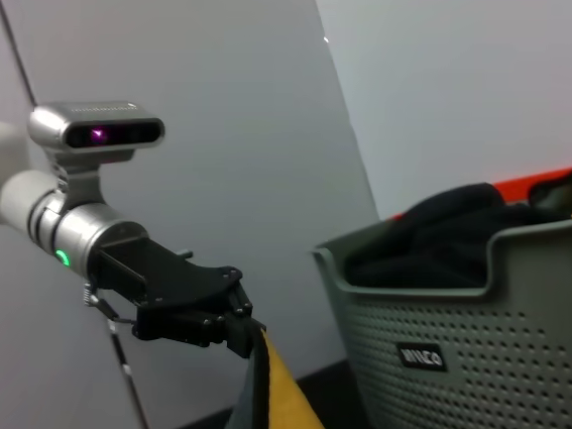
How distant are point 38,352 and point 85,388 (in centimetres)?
6.6

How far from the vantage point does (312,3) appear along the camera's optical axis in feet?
2.849

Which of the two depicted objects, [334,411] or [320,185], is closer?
[334,411]

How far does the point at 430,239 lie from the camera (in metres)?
0.440

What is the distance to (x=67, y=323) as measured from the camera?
71.6cm

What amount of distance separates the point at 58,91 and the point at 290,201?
12.49 inches

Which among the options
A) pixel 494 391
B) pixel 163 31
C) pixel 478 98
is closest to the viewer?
pixel 494 391

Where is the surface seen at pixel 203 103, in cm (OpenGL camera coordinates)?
(-10.8, 14.5, -80.6)

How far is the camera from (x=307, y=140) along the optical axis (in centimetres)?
84.2

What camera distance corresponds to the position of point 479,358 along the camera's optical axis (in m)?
0.405

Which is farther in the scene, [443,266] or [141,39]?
[141,39]

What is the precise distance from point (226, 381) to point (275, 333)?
0.283 ft

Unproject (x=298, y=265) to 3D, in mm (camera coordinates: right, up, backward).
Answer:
(16, -69, -812)

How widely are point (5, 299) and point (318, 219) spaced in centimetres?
39.3

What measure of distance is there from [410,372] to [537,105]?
0.305m

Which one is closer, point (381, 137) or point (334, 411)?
point (334, 411)

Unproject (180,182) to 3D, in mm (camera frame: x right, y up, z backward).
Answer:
(-135, 41, -783)

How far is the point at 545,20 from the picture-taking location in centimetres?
57.9

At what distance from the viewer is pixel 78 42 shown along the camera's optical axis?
769mm

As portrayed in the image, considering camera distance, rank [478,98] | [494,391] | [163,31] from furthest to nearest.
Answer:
1. [163,31]
2. [478,98]
3. [494,391]

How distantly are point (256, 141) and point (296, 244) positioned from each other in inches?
5.82

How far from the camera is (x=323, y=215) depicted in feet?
2.733

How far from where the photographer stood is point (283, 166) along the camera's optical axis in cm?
82.7
